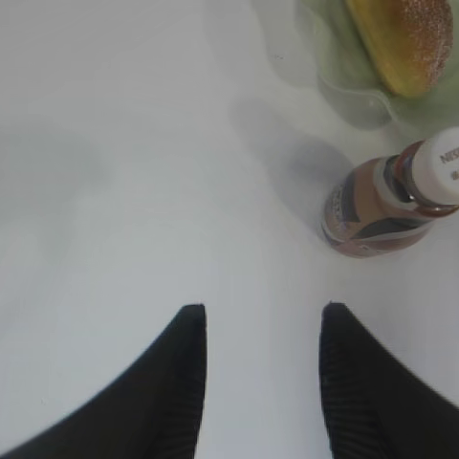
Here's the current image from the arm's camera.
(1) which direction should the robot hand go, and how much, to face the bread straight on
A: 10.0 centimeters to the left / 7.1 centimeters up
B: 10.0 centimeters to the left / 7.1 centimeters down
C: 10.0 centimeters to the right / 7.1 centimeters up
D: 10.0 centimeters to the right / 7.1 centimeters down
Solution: C
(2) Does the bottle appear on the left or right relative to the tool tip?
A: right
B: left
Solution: A
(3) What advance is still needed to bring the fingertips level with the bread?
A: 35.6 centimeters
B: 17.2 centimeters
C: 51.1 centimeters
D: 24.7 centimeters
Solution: D
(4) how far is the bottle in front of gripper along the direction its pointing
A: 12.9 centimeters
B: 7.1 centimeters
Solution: A
